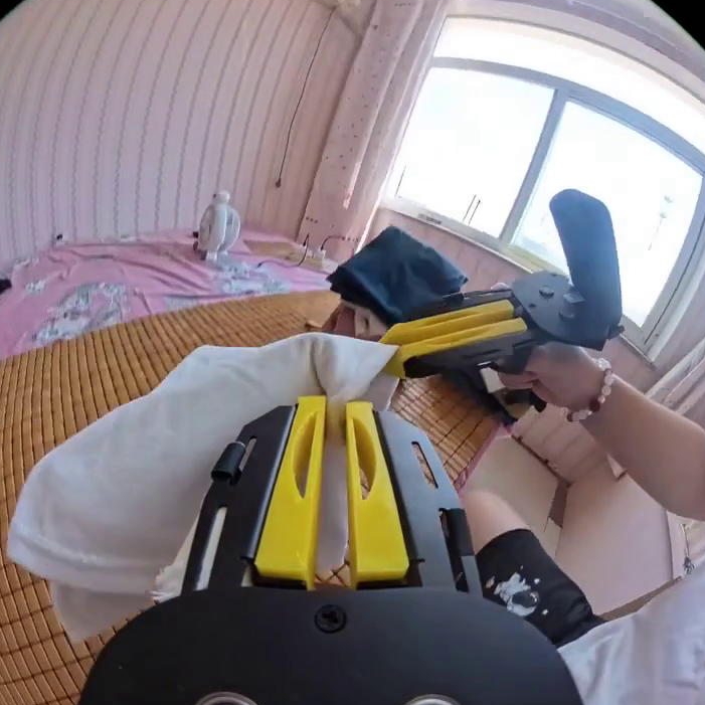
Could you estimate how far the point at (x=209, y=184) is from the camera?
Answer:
169 centimetres.
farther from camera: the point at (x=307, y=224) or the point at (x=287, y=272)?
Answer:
The point at (x=307, y=224).
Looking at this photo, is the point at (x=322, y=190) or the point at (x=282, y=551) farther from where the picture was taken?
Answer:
The point at (x=322, y=190).
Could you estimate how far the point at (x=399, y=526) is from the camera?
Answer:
6 centimetres.
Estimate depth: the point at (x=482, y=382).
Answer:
82 centimetres.
